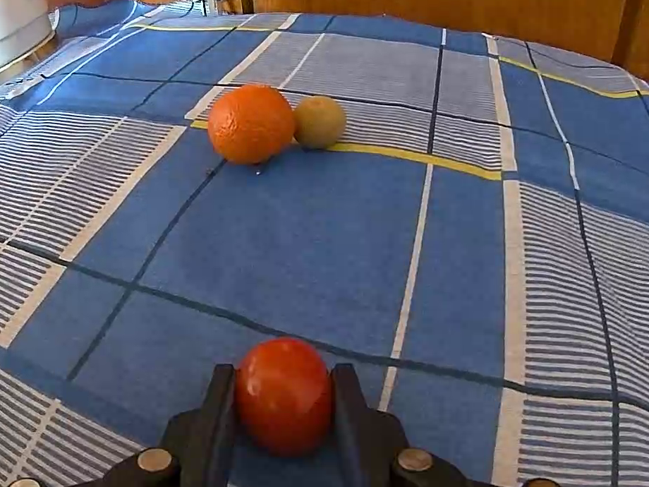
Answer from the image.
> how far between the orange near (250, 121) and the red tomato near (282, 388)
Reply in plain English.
Best guess: 11.8 cm.
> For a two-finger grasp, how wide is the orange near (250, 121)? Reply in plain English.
I'd say 3.8 cm.
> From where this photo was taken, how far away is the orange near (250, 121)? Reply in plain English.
It's about 17.8 cm away.
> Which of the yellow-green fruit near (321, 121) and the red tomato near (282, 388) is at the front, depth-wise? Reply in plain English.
Looks like the red tomato.
